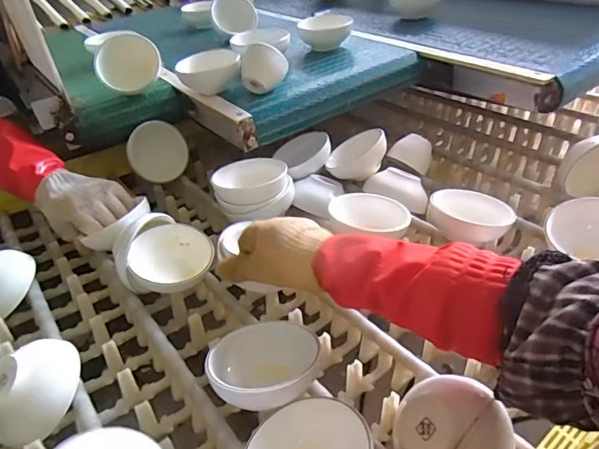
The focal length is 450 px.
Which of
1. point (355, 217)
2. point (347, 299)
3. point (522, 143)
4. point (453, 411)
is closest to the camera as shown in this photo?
point (453, 411)

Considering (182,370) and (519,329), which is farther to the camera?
(182,370)

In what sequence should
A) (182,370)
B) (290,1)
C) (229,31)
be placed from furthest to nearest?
(290,1) → (229,31) → (182,370)

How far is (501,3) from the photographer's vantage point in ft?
3.57

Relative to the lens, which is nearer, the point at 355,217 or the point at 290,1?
the point at 355,217

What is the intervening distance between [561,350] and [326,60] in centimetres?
72.4

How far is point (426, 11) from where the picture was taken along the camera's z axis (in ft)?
3.33

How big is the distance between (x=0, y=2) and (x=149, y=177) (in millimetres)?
436

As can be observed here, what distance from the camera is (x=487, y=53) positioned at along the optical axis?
0.81 metres

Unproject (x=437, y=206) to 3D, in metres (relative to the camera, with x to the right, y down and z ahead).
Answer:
(0.190, -0.024, 0.618)

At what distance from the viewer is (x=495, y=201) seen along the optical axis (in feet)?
2.15

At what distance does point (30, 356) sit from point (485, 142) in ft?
2.80

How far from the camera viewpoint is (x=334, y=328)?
2.035 feet

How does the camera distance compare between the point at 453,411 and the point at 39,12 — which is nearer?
the point at 453,411

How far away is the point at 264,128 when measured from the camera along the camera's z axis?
74.3cm

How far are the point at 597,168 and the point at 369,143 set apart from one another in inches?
15.15

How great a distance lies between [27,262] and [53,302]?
0.07m

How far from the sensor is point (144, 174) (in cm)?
83.3

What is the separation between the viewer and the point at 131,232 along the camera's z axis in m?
0.62

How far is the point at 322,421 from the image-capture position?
1.467 feet

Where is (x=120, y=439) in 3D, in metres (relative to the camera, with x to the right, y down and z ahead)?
(-0.144, 0.173, 0.360)

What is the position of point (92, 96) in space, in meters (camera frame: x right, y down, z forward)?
(-0.406, -0.250, 0.878)

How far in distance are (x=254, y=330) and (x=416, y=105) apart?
0.74 metres
